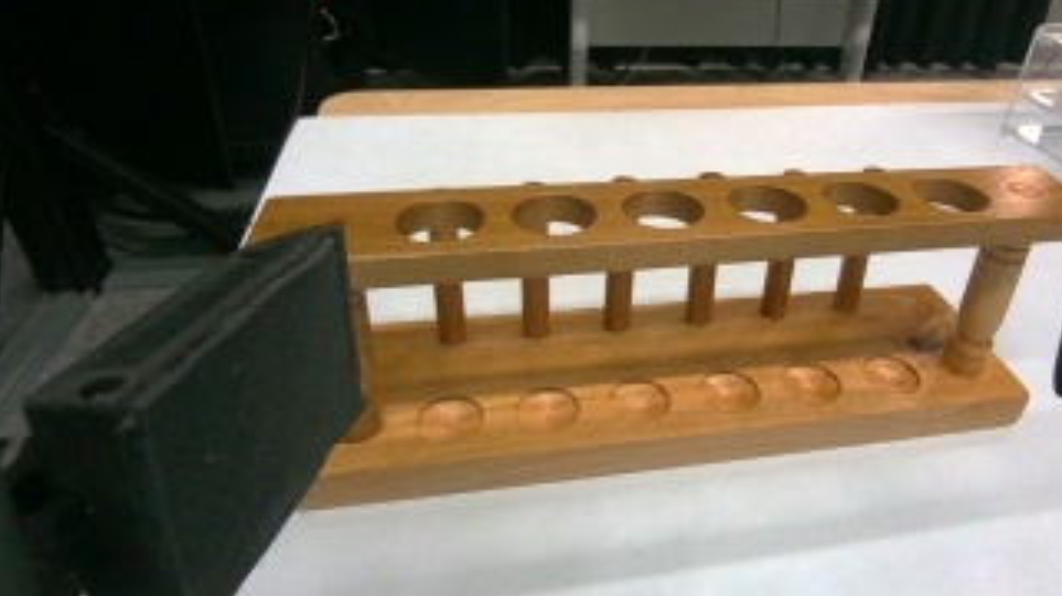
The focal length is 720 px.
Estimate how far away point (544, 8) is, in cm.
221.9
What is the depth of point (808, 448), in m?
0.24
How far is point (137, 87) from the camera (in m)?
1.26
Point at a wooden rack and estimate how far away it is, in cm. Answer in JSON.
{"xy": [544, 395], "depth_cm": 23.3}
